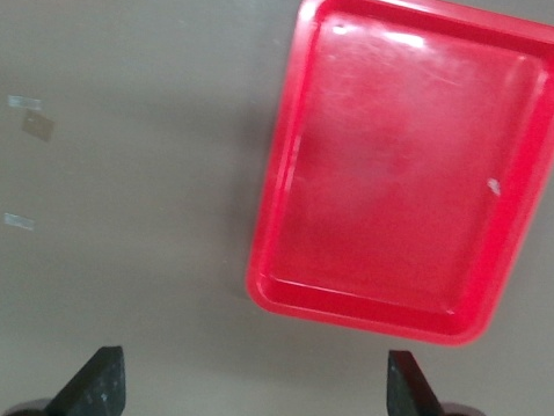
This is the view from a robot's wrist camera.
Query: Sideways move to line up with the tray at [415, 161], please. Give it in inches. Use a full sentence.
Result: Laterally, the tray lies away from the gripper tips by 5.5 in right.
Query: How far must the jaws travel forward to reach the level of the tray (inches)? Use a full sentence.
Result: Counting only the direction the gripper points, the tray is ahead of the jaw tips by 11.8 in.
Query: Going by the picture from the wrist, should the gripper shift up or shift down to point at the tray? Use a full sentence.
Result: Judging by the wrist camera, the tool tip reaches alignment with the tray by moving up.
